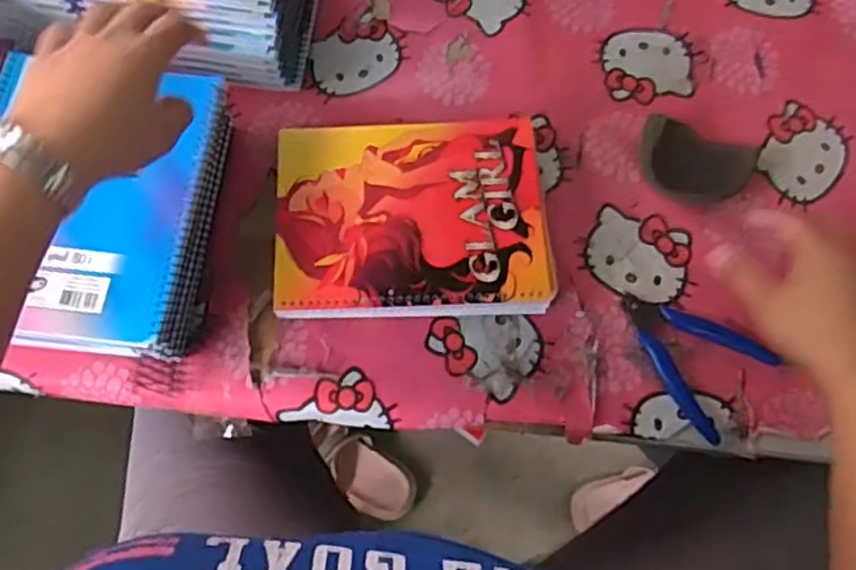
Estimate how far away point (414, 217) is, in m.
0.552
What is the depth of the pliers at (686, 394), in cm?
55.0
